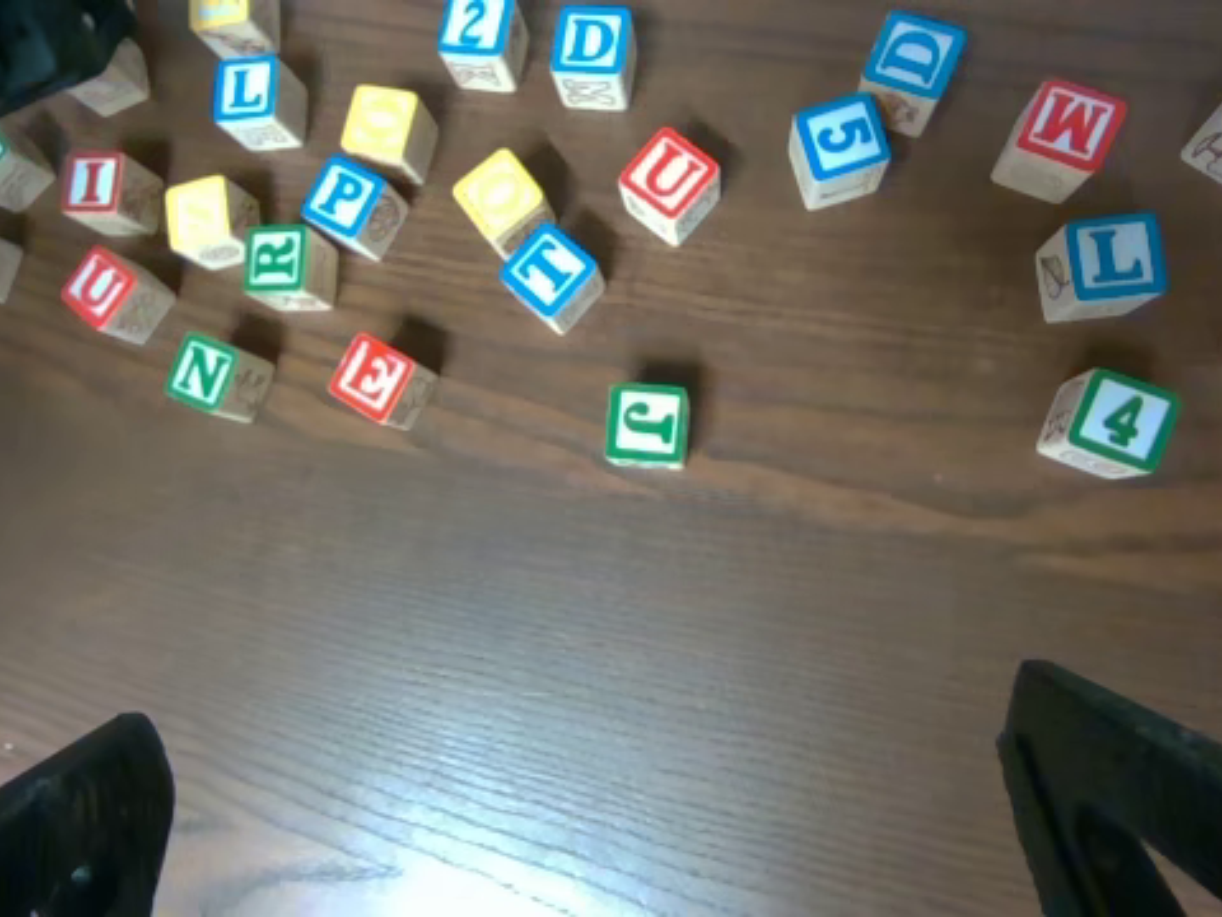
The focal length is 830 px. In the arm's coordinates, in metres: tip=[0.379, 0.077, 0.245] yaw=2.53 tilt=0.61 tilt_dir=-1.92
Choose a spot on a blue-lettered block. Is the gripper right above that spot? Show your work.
Blue-lettered block: pixel (838, 136)
Going straight down, the gripper lands at: (669, 633)
Gap right in the image ≈ 0.070 m
Gap up in the image ≈ 0.192 m
Image right, in the arm's axes = (cos(yaw), sin(yaw)) = (cos(2.53), sin(2.53)) = (-0.819, 0.574)
Image up, in the arm's axes = (-sin(yaw), cos(yaw)) = (-0.574, -0.819)
Move = gap right · image right + gap up · image up = 0.070 · (-0.819, 0.574) + 0.192 · (-0.574, -0.819) = (-0.168, -0.117) m
Goal = tip + move = (0.379, 0.077) + (-0.168, -0.117) = (0.211, -0.040) m
Distance to move = √((-0.168)² + (-0.117)²) = 0.205 m
Lined up (within 0.02 m)? 0.205 ≥ 0.02, so no
